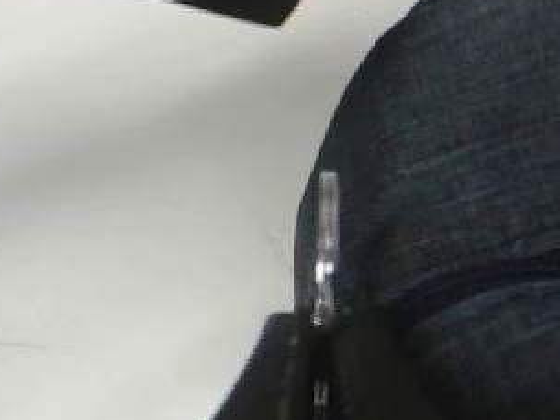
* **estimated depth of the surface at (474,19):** 16 centimetres
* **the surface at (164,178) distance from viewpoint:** 37 centimetres
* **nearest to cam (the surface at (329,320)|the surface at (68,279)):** the surface at (329,320)
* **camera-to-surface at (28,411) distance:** 31 centimetres
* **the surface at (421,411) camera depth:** 9 centimetres
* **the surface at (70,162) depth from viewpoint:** 38 centimetres
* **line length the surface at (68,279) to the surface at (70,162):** 6 centimetres
